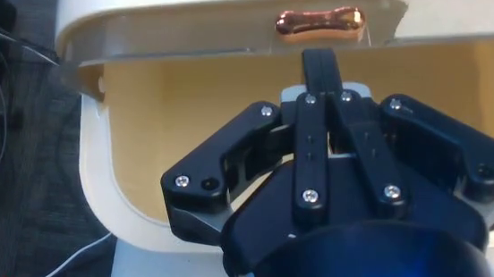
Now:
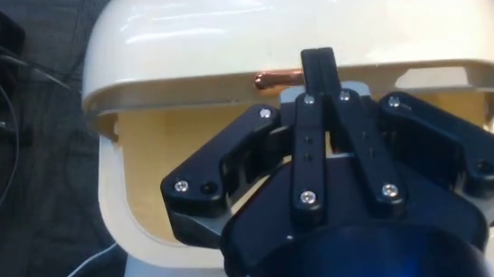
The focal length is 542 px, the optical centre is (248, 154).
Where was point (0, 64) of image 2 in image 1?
out of view
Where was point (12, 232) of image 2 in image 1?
[0, 221]
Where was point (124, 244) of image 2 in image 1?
[111, 225]
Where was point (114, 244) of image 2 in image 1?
[109, 233]
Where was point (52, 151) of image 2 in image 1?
[44, 136]
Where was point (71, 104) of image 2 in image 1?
[64, 86]
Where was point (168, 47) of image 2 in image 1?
out of view
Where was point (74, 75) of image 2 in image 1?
hidden
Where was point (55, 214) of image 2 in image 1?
[46, 202]
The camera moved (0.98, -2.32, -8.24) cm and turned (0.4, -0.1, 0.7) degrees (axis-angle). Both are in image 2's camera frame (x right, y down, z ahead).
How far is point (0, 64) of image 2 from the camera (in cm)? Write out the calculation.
In image 1: out of view, so can't triangulate
Estimated depth ≈ 145.2 cm
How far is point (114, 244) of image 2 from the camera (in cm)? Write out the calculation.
In image 1: (109, 233)
Lens distortion: small
Without the rotation = (109, 233) rotated by (-0.4, 0.1, -0.7) degrees = (111, 239)
Shift in y = 239 − 244 = -5 px, too small to triangulate
Estimated depth ≈ 140.1 cm
